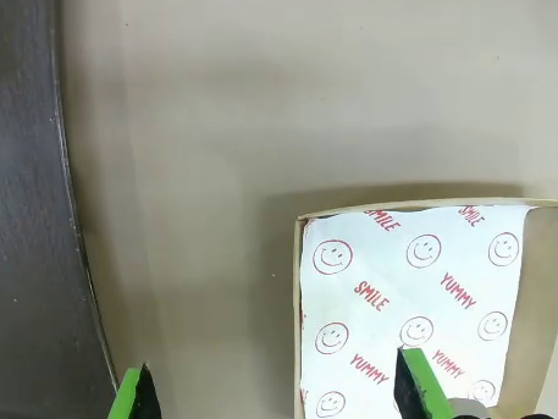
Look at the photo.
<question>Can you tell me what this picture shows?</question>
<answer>It shows an open box lined with white paper printed with red smiley faces, resting on a beige surface with green-and-black gripper fingers at the bottom edge.</answer>
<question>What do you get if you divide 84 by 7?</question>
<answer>Dividing 84 by 7 gives 12.</answer>
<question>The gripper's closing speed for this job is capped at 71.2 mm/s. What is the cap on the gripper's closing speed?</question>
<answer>The closing speed is capped at 71.2 mm/s.</answer>
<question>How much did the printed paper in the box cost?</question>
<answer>Can't tell from the photo.</answer>
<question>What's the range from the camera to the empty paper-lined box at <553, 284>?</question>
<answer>191mm.</answer>
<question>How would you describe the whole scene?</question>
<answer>The camera looks down on a plain beige surface, with a dark area running along the left side. At the lower right is an open box lined with white paper that has red smiley faces and the words SMILE and YUMMY on it. Two gripper fingers in green and black reach in from the bottom.</answer>
